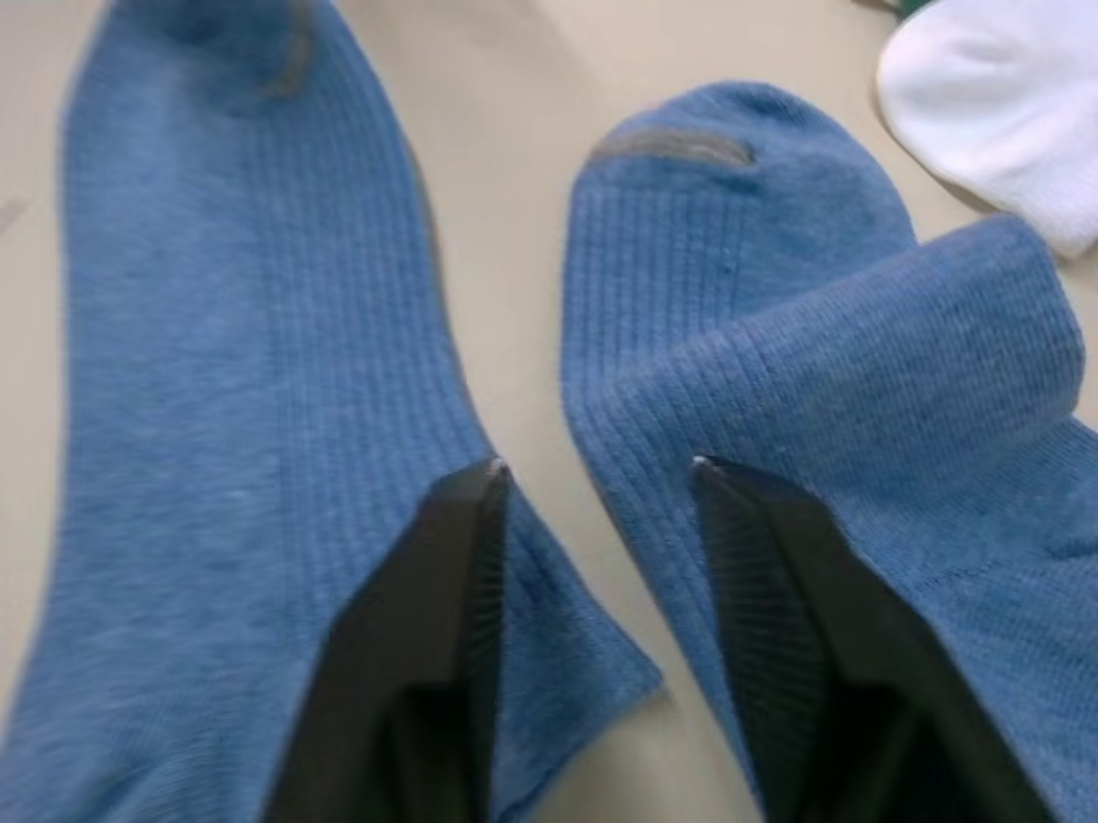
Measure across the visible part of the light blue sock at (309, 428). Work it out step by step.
Real span ≈ 8.0 cm
Opposite edges: (70, 403), (490, 447)
Apparent span = √((490 − 70)² + (447 − 403)²) = 422 px
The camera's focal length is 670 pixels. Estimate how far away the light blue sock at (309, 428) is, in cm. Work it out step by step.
Depth = focal length × real span ÷ apparent span = 670 × 8.0 ÷ 422 = 12.7 cm
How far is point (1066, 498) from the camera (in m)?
0.114
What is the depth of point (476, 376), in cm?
13.0
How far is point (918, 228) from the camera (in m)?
0.155
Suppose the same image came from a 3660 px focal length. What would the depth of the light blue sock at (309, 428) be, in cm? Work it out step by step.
Depth = focal length × real span ÷ apparent span = 3660 × 8.0 ÷ 422 = 69.4 cm
